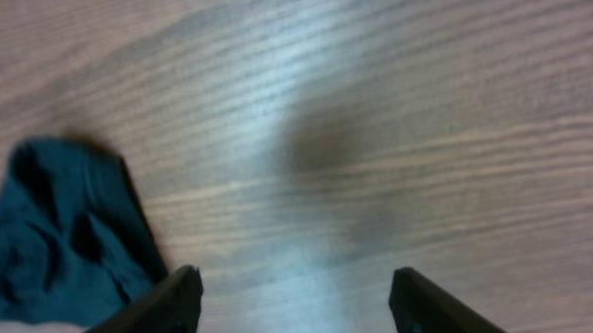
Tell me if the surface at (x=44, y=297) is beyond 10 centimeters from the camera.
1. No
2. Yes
2
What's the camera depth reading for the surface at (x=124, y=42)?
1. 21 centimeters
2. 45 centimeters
1
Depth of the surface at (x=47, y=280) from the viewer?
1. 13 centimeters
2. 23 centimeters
2
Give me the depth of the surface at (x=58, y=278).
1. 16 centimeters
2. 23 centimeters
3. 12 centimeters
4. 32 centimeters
2
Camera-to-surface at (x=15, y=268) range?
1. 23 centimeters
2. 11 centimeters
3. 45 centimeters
1
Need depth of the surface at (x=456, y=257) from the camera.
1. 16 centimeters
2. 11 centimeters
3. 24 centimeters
3
